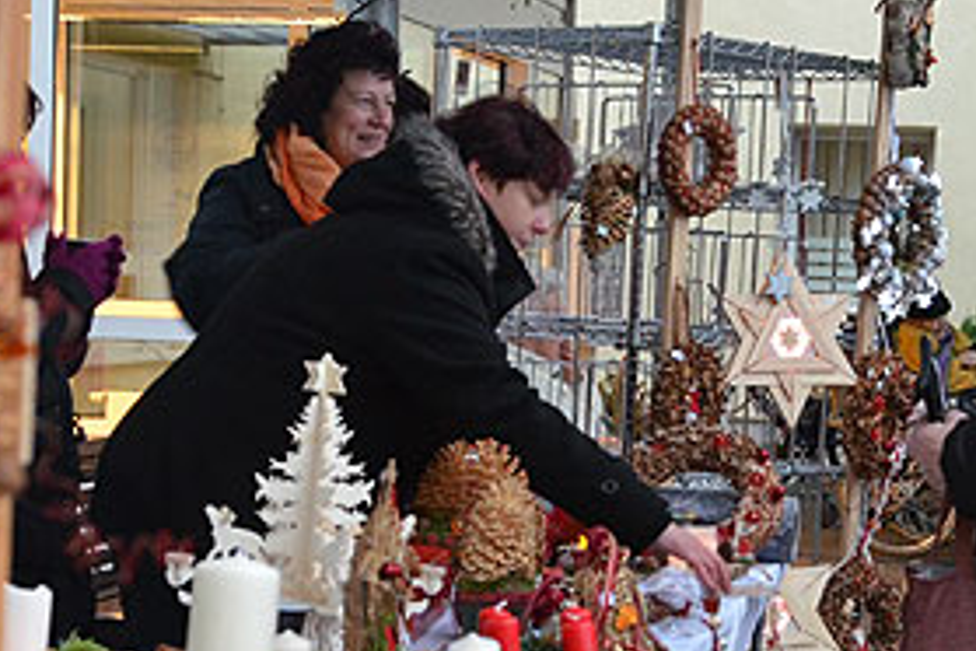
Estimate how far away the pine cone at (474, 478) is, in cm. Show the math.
Opposite edges: (412, 507), (517, 461)
Physical size ≈ 20.3 cm
Apparent size = sqrt((517 - 412)^2 + (507 - 461)^2) = 115 px
Focal length ≈ 2430 px
Depth = focal length * physical size / apparent size = 2430 * 20.3 / 115 = 428.9 cm
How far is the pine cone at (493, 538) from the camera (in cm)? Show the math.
Opposite edges: (502, 477), (502, 586)
Physical size ≈ 19.4 cm
Apparent size = 586 - 477 = 109 px
Depth = focal length * physical size / apparent size = 2430 * 19.4 / 109 = 432.5 cm
